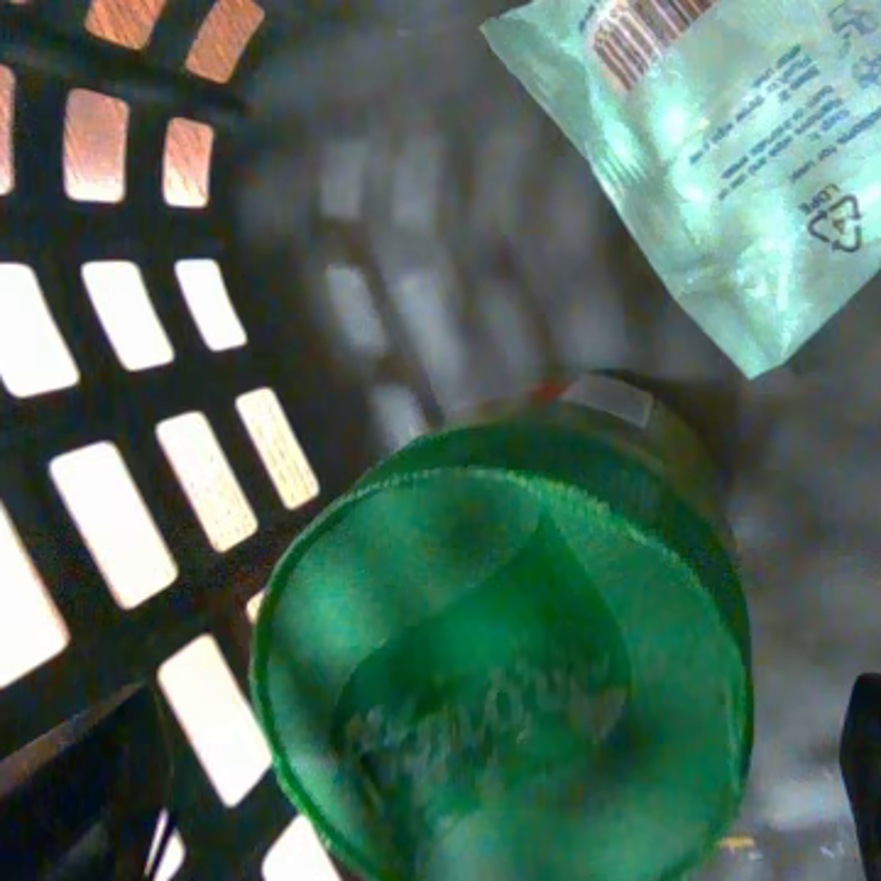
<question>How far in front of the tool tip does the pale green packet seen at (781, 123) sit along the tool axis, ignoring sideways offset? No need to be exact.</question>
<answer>~7 cm</answer>
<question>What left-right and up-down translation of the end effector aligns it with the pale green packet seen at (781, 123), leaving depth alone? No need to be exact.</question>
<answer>right 4 cm; up 6 cm</answer>
